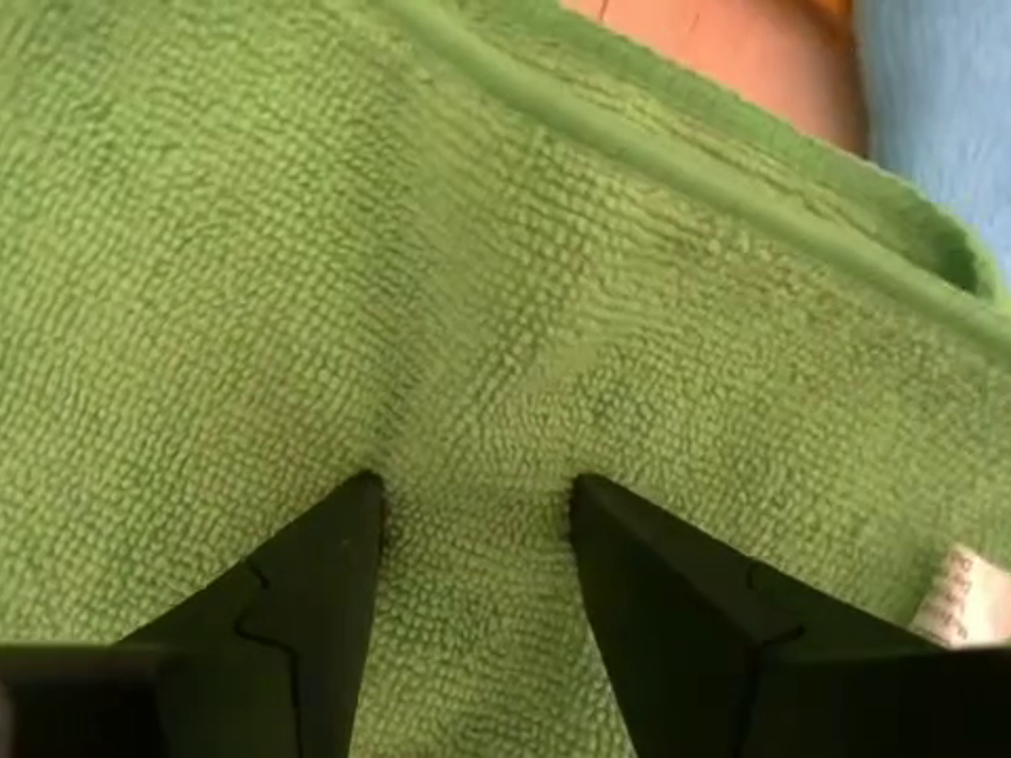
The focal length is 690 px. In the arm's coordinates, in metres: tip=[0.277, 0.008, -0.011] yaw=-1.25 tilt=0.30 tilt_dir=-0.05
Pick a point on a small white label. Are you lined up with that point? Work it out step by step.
Small white label: at (980, 603)
Going straight down, the gripper lands at: (494, 499)
Offset right in the picture ≈ 0.078 m
Offset up in the picture ≈ -0.018 m
Picture right, in the arm's axes = (cos(yaw), sin(yaw)) = (cos(-1.25), sin(-1.25)) = (0.315, -0.949)
Picture up, in the arm's axes = (-sin(yaw), cos(yaw)) = (0.949, 0.315)
Move = offset right × picture right + offset up × picture up = 0.078 × (0.315, -0.949) + (-0.018) × (0.949, 0.315) = (0.007, -0.080) m
Target = tip + move = (0.277, 0.008) + (0.007, -0.080) = (0.284, -0.072) m
Distance to move = √(0.007² + (-0.080)²) = 0.080 m
Lined up (within 0.02 m)? 0.080 ≥ 0.02, so no
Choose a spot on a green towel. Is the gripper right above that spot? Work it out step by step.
Green towel: at (207, 251)
Going straight down, the gripper lands at: (494, 499)
Offset right in the picture ≈ -0.043 m
Offset up in the picture ≈ 0.038 m
Picture right, in the arm's axes = (cos(yaw), sin(yaw)) = (cos(-1.25), sin(-1.25)) = (0.315, -0.949)
Picture up, in the arm's axes = (-sin(yaw), cos(yaw)) = (0.949, 0.315)
Move = offset right × picture right + offset up × picture up = -0.043 × (0.315, -0.949) + 0.038 × (0.949, 0.315) = (0.023, 0.053) m
Target = tip + move = (0.277, 0.008) + (0.023, 0.053) = (0.300, 0.061) m
Distance to move = √(0.023² + 0.053²) = 0.058 m
Lined up (within 0.02 m)? 0.058 ≥ 0.02, so no
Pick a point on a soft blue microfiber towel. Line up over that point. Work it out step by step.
Soft blue microfiber towel: at (980, 66)
Going straight down, the gripper lands at: (494, 499)
Offset right in the picture ≈ 0.074 m
Offset up in the picture ≈ 0.067 m
Picture right, in the arm's axes = (cos(yaw), sin(yaw)) = (cos(-1.25), sin(-1.25)) = (0.315, -0.949)
Picture up, in the arm's axes = (-sin(yaw), cos(yaw)) = (0.949, 0.315)
Move = offset right × picture right + offset up × picture up = 0.074 × (0.315, -0.949) + 0.067 × (0.949, 0.315) = (0.087, -0.049) m
Target = tip + move = (0.277, 0.008) + (0.087, -0.049) = (0.364, -0.041) m
Distance to move = √(0.087² + (-0.049)²) = 0.100 m
Lined up already (within 0.02 m)? 0.100 ≥ 0.02, so no
